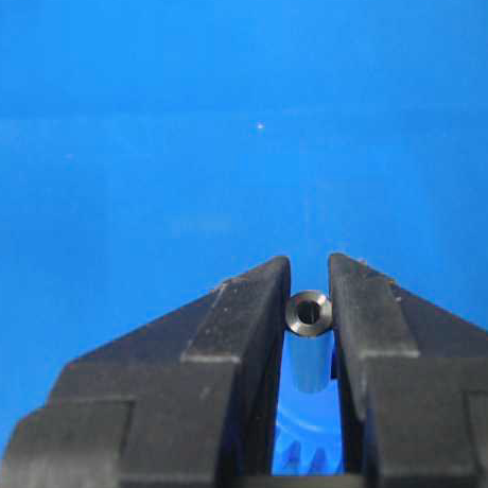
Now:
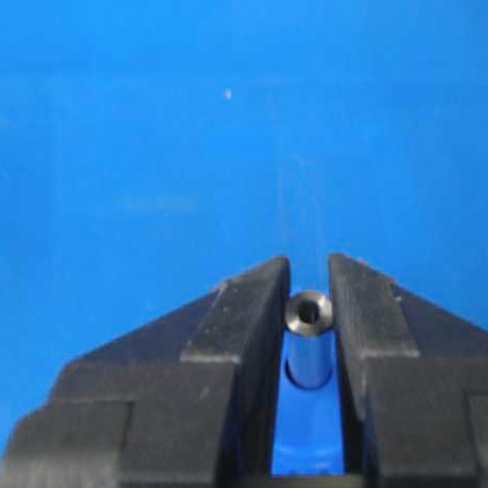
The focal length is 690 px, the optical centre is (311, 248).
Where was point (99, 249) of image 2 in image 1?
[149, 268]
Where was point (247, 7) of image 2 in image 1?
[273, 48]
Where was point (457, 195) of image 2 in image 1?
[466, 211]
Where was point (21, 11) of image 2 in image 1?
[75, 60]
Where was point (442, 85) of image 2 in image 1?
[451, 111]
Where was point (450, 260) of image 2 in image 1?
[459, 269]
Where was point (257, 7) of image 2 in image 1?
[282, 47]
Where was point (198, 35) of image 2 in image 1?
[231, 75]
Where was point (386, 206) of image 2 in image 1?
[401, 222]
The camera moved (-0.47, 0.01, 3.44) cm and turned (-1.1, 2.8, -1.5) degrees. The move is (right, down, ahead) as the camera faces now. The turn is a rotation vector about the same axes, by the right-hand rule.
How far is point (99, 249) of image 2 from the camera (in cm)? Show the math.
In image 1: (149, 268)
Lens distortion: small
With the camera's turn undone = (149, 268) rotated by (1.1, -2.8, 1.5) degrees = (113, 250)
Disparity in x = 113 − 99 = 14 px
Pixels from centre = 113 − 311 = -198 px
Depth = (focal length × move right − pixels from centre × move ahead) / disparity = (690 × (-0.47) − (-198) × 3.44) / 14 = (-324.3 − (-681.12)) / 14 = 356.82 / 14 = 25.5 cm
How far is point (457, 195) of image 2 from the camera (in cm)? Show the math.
In image 1: (466, 211)
Lens distortion: small
With the camera's turn undone = (466, 211) rotated by (1.1, -2.8, 1.5) degrees = (432, 202)
Disparity in x = 432 − 457 = -25 px
Pixels from centre = 432 − 311 = 121 px
Depth = (focal length × move right − pixels from centre × move ahead) / disparity = (690 × (-0.47) − 121 × 3.44) / (-25) = (-324.3 − 416.24) / (-25) = -740.54 / (-25) = 29.6 cm
